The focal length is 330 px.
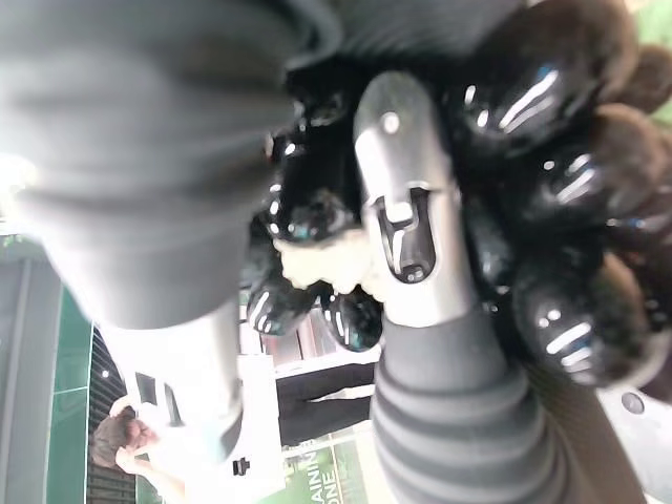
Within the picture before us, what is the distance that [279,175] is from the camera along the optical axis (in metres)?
0.08

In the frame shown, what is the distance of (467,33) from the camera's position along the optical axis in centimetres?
6.8

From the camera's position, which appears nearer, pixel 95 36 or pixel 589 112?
pixel 95 36

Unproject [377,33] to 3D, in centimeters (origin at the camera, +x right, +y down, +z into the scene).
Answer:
(1.1, -4.7, 6.7)

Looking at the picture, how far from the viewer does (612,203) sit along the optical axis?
0.222 feet

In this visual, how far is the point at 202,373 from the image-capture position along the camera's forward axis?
9.6cm

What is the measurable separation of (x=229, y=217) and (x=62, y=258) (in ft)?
0.11

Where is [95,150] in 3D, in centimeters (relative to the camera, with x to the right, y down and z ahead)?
(-3.4, -1.8, 5.0)

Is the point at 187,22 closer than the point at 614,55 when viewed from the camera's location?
Yes

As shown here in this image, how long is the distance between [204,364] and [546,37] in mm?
111

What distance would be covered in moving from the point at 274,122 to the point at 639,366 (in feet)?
0.29

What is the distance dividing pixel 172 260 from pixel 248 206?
0.060 ft

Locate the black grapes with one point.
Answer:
(546, 179)

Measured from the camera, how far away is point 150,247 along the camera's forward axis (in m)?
0.06

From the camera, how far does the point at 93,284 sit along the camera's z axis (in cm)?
6.8

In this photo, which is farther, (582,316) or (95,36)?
(582,316)

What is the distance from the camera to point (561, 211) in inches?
2.80

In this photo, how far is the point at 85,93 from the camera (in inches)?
1.81
